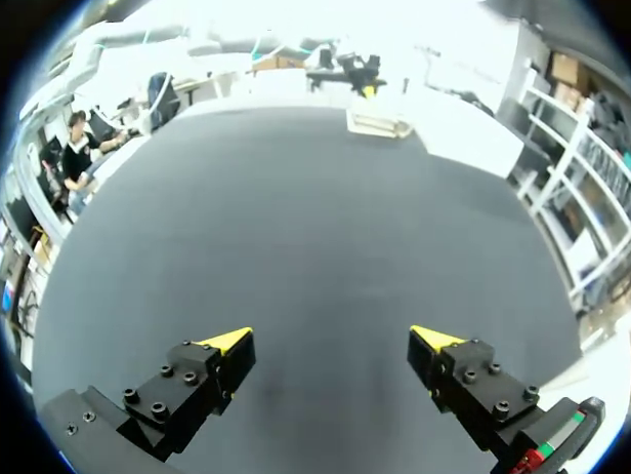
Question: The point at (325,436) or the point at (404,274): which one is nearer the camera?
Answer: the point at (325,436)

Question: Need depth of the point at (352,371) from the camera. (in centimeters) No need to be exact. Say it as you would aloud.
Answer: nineteen centimetres

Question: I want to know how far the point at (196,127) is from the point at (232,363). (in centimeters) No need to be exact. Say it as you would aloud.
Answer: seventy-six centimetres

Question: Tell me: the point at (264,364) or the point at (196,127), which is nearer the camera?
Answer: the point at (264,364)

